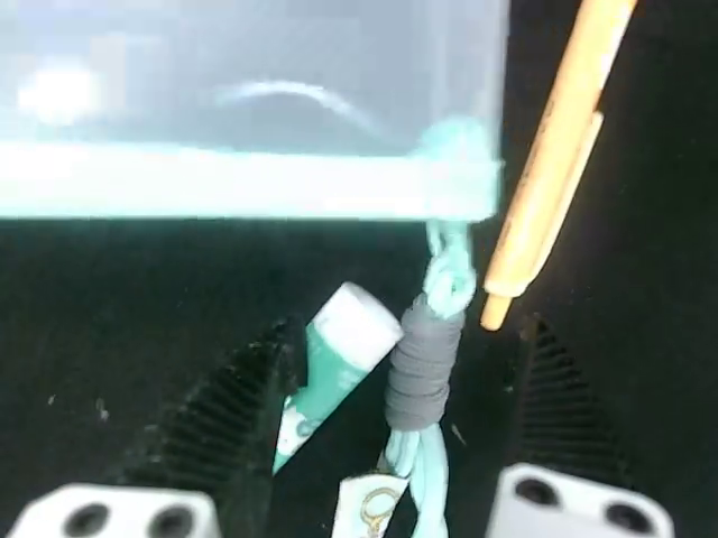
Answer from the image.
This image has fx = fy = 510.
Seen from the camera, pixel (246, 268) lies at a depth of 133 millimetres.
From where the picture was taken, pixel (340, 77) is about 122 millimetres away.
The depth of pixel (357, 257) is 135 millimetres.
Measured point to point, pixel (246, 268) and pixel (340, 77) are 53 millimetres apart.
distance from pixel (530, 445) to pixel (421, 57) is roughly 89 millimetres
The photo places pixel (421, 57) at a depth of 122 millimetres.
In the real scene, pixel (186, 348) and pixel (357, 257) are separated by 52 millimetres, point to point.
Of the two, pixel (530, 445) and pixel (186, 348), the one nearest the camera is pixel (530, 445).
